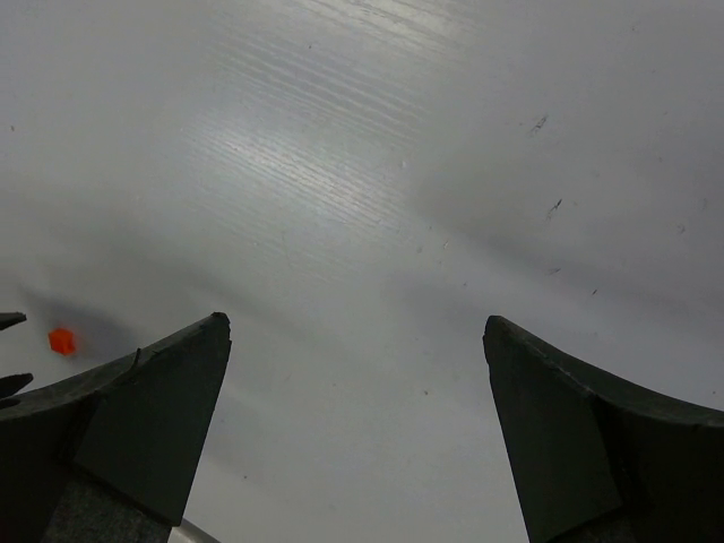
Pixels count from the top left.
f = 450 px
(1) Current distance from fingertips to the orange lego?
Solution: 12.3 inches
